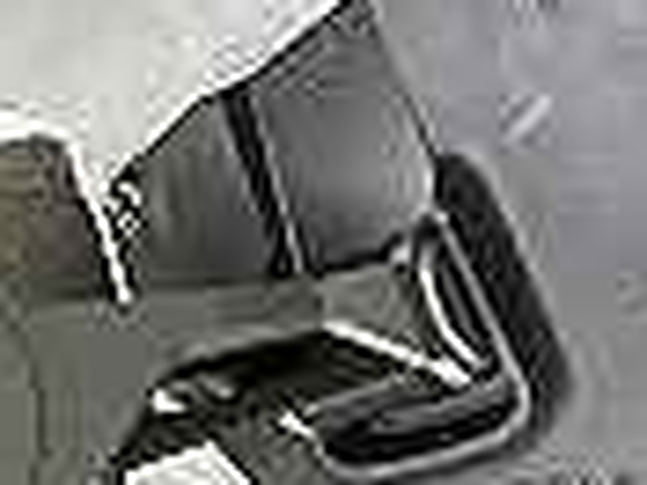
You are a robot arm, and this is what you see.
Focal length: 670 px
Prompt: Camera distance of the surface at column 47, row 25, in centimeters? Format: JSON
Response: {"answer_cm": 122.2}

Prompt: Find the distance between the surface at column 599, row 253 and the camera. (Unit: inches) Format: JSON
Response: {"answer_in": 17.9}

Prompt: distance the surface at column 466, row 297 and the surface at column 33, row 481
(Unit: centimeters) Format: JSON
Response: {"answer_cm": 30.7}

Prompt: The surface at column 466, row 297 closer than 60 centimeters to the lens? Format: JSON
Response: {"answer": true}

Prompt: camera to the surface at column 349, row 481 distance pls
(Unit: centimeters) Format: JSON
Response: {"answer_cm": 59.1}

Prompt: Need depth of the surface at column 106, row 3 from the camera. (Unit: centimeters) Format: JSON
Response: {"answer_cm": 112.7}

